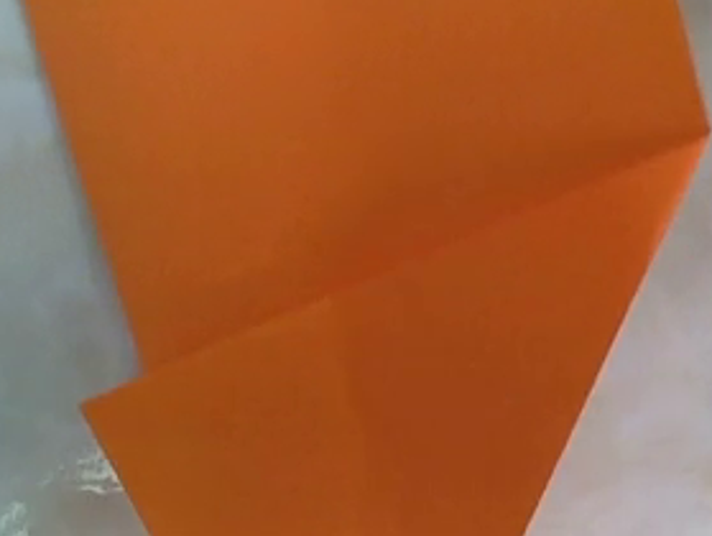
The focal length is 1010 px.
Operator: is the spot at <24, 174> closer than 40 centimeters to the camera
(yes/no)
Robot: yes
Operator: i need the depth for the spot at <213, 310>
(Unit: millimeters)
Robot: 158
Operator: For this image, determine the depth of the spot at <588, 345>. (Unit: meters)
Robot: 0.13
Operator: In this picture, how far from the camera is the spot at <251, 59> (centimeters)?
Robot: 15
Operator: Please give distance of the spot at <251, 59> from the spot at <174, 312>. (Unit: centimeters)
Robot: 4
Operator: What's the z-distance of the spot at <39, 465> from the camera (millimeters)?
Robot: 160
